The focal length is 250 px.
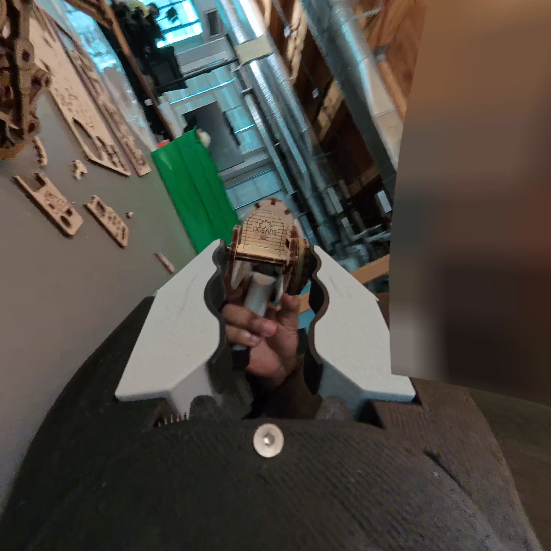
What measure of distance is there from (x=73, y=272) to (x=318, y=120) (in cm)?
572.2

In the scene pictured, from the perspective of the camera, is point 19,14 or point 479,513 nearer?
point 479,513

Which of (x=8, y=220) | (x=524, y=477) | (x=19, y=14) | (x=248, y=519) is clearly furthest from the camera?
(x=524, y=477)

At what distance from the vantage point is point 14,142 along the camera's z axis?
97 mm

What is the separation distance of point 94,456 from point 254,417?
0.988 ft

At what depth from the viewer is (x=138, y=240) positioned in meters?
0.22

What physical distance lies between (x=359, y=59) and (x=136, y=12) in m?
1.99

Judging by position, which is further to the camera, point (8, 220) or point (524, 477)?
point (524, 477)

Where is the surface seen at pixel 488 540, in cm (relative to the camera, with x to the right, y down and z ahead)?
(3.3, 4.1, 4.0)

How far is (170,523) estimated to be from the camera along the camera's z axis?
41 millimetres

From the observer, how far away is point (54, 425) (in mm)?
57

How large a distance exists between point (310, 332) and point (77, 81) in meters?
0.34

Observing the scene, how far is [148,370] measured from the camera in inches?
2.66

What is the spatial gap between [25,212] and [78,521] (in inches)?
4.83

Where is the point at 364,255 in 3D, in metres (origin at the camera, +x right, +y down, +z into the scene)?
(1.475, -0.339, 4.194)

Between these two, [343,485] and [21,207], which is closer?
[343,485]

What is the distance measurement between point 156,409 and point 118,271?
5.26 inches

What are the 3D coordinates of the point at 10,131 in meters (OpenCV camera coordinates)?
(-0.100, -0.055, 0.094)

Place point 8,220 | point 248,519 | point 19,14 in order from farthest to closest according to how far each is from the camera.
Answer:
1. point 8,220
2. point 19,14
3. point 248,519

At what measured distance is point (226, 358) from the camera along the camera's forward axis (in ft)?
0.25

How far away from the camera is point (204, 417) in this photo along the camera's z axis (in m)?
0.06

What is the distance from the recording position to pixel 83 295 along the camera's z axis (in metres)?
0.12

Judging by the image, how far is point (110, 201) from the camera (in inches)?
7.93
